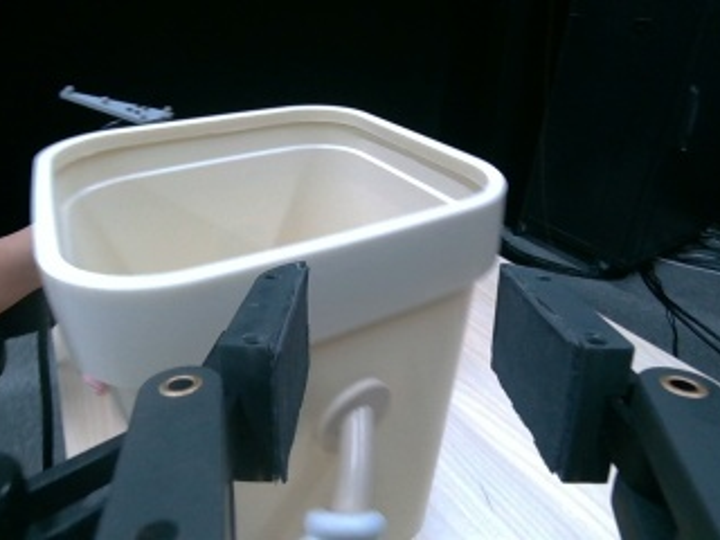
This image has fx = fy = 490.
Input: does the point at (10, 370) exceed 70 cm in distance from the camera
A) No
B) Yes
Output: B
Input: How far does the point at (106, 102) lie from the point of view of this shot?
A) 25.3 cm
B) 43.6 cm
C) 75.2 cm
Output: B
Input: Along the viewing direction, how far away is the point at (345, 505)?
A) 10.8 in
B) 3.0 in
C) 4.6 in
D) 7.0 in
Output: D
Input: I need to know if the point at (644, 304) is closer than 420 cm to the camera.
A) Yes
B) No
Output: A
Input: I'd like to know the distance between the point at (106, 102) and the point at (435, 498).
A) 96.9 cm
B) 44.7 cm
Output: B
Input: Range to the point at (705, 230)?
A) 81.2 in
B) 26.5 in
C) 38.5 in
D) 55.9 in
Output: A
